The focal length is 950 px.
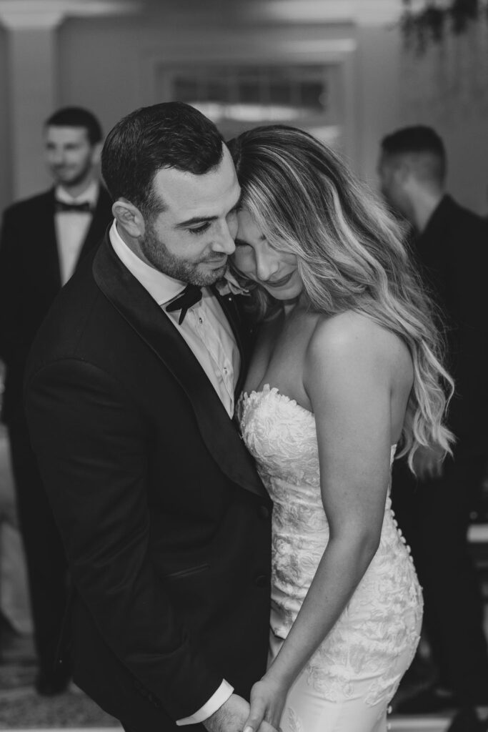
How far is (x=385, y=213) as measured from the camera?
1892 mm

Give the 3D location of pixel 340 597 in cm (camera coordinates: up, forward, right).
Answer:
(-42, 174, 18)

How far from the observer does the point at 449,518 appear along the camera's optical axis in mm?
3117

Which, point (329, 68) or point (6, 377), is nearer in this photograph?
point (6, 377)

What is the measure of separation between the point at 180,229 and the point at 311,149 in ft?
1.13

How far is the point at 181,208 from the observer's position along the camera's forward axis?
159 cm

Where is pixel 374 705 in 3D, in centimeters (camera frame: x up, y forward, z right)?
(-67, 187, 26)

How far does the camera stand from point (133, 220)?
163 cm

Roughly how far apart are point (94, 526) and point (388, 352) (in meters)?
0.61

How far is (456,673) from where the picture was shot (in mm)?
3062

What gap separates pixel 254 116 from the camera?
7629mm

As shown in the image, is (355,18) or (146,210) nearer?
(146,210)

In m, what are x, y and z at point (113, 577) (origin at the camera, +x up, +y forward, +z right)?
(-0.36, 1.62, -0.22)

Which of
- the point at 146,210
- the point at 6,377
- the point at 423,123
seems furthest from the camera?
the point at 423,123

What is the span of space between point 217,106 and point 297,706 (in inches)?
250

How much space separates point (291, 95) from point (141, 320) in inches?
248

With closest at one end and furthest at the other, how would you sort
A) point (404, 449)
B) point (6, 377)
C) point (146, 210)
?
point (146, 210), point (404, 449), point (6, 377)

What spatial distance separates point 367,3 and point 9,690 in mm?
5513

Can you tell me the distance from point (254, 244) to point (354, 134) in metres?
5.69

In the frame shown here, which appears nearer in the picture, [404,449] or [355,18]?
[404,449]

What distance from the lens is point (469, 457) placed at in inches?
122

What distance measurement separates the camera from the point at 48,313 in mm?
1711

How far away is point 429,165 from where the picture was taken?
354cm
